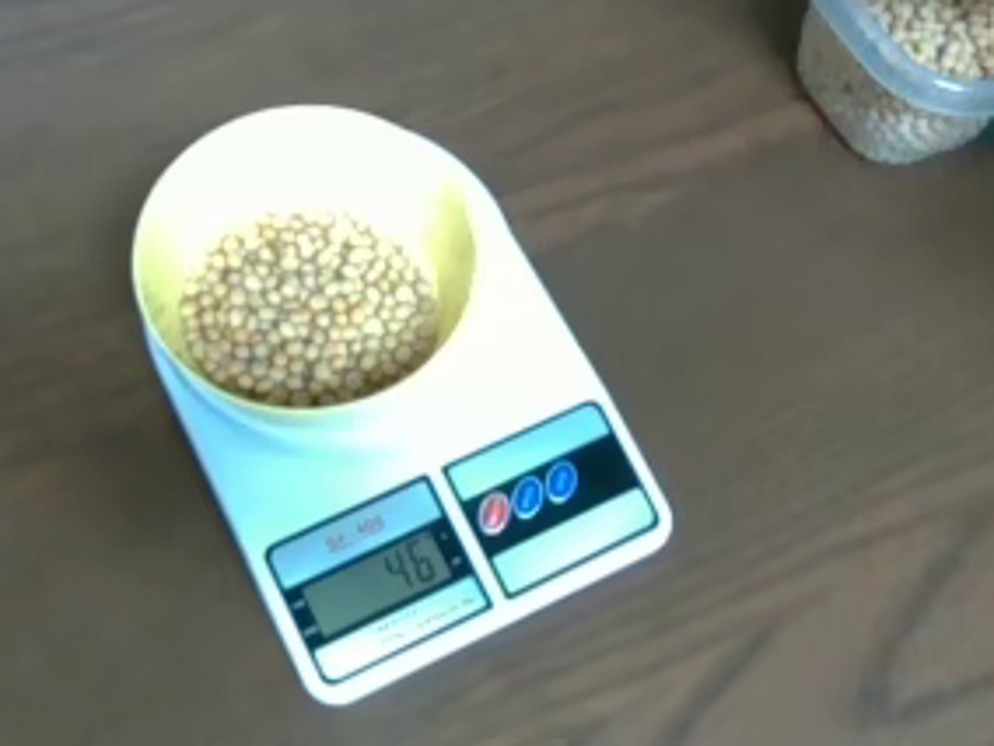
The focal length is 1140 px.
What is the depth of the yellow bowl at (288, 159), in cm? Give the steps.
Physical size ≈ 11.8 cm
Edges: (134, 264), (474, 264)
Apparent size = 474 - 134 = 340 px
Depth = focal length * physical size / apparent size = 1140 * 11.8 / 340 = 39.6 cm
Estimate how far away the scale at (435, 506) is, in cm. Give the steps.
Physical size ≈ 20.4 cm
Edges: (250, 117), (501, 630)
Apparent size = sqrt((501 - 250)^2 + (630 - 117)^2) = 571 px
Depth = focal length * physical size / apparent size = 1140 * 20.4 / 571 = 40.7 cm
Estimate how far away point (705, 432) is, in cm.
46.1
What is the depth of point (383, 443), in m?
0.43
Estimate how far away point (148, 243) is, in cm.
38.9
